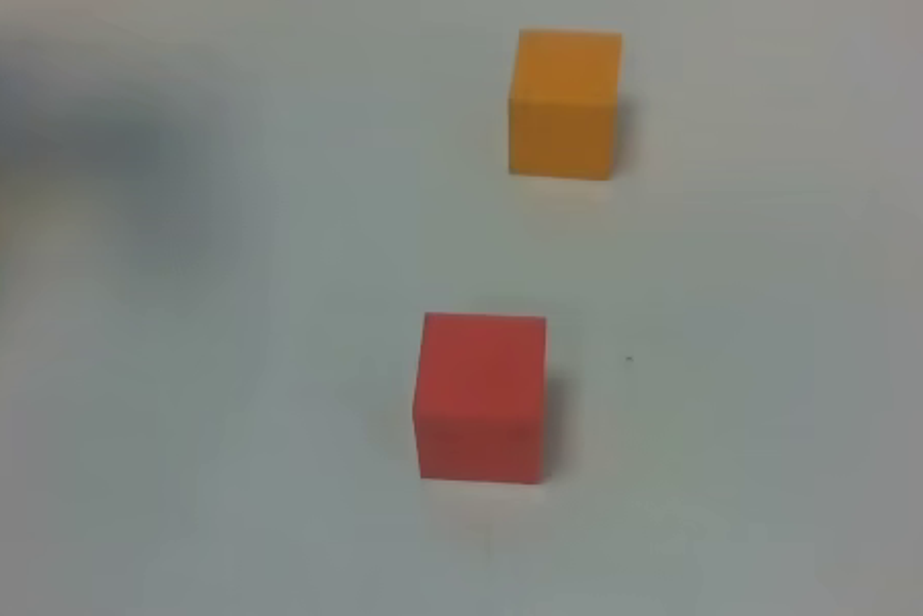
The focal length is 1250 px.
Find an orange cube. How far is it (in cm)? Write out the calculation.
Position in the image: (565, 101)
Edge pixels: (560, 176), (567, 31)
Apparent size = √((567 − 560)² + (176 − 31)²) = 145 px
True size ≈ 5.6 cm
Distance = focal length × true size / apparent size = 1250 × 5.6 / 145 = 48.3 cm
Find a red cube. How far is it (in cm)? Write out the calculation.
Position in the image: (480, 401)
Edge pixels: (476, 481), (485, 315)
Apparent size = √((485 − 476)² + (481 − 315)²) = 166 px
True size ≈ 5.5 cm
Distance = focal length × true size / apparent size = 1250 × 5.5 / 166 = 41.4 cm
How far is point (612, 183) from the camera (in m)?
0.499
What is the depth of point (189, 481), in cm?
41.6
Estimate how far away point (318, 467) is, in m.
0.418
